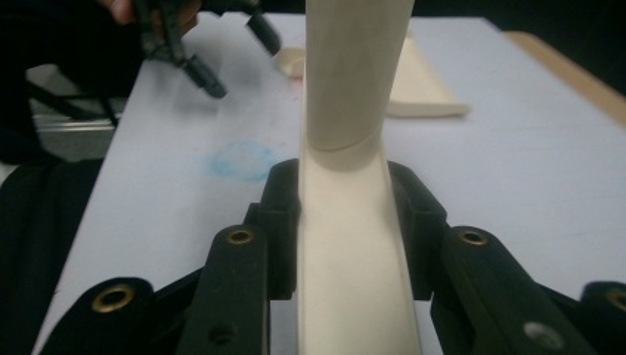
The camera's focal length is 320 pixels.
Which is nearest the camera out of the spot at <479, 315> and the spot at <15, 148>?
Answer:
spot at <479, 315>
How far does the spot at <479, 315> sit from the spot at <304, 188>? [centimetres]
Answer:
5.3
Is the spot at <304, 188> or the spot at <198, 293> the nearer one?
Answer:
spot at <198, 293>
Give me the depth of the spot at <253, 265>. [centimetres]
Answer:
6.3
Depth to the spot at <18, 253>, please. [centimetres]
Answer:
23.3
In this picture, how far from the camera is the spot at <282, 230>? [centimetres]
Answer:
8.0
